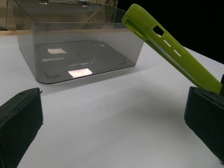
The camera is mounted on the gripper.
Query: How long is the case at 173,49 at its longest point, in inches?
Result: ~5 in
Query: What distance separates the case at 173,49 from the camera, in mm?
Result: ~149 mm
